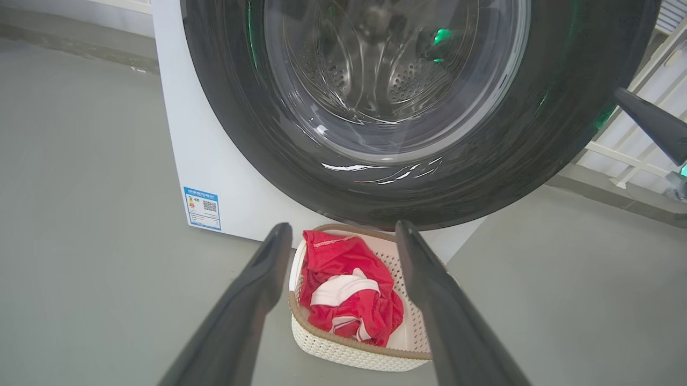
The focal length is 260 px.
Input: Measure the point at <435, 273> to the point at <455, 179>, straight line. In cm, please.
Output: About 36.9 cm apart.
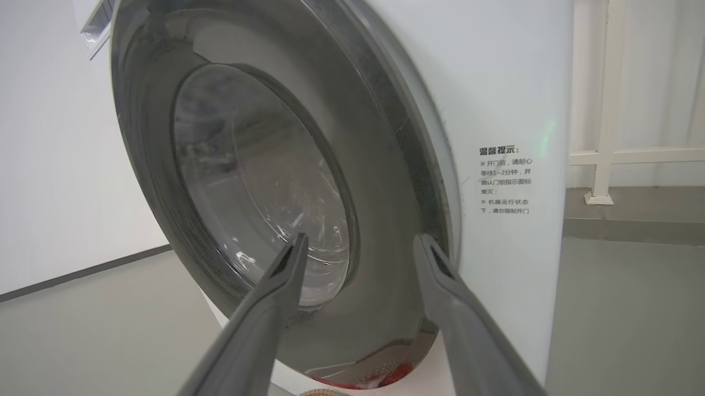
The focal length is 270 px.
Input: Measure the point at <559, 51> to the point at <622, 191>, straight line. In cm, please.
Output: About 118.1 cm apart.
